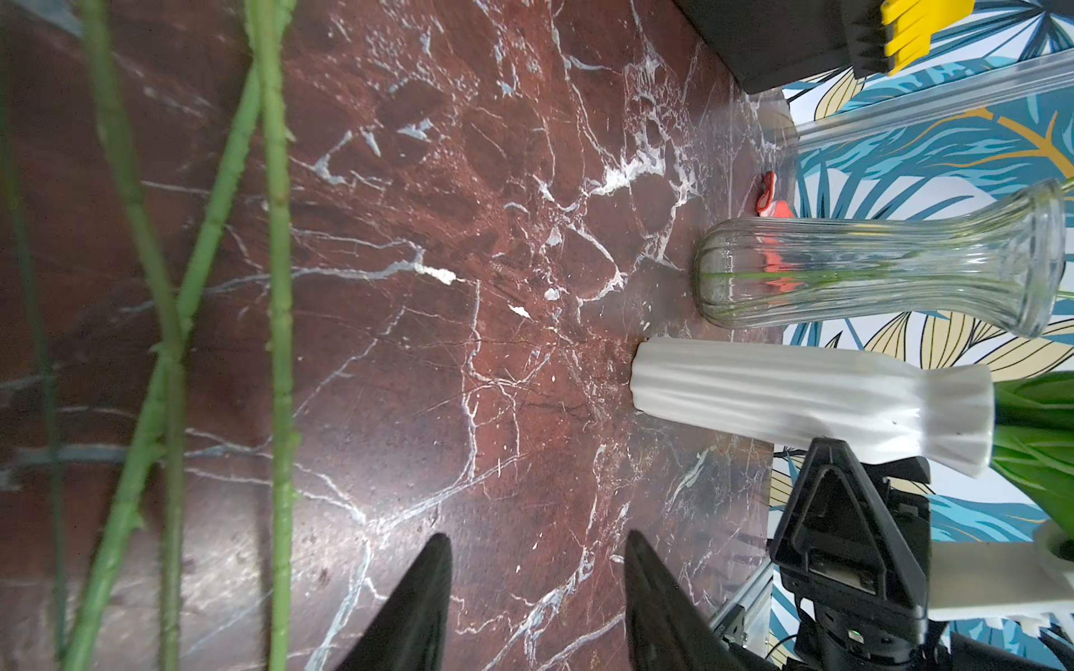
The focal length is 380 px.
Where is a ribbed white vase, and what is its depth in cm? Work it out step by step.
Position in the image: (781, 395)
Endpoints: (807, 447), (818, 348)
Span in the image = √((818 − 807)² + (447 − 348)²) = 100 px
Real span ≈ 5.5 cm
Distance from the camera = focal length × real span / span in the image = 380 × 5.5 / 100 = 20.9 cm
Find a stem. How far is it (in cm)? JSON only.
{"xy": [263, 26], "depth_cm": 11.4}
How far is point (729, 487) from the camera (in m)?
0.485
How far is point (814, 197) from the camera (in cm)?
71.9
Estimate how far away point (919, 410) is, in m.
0.188
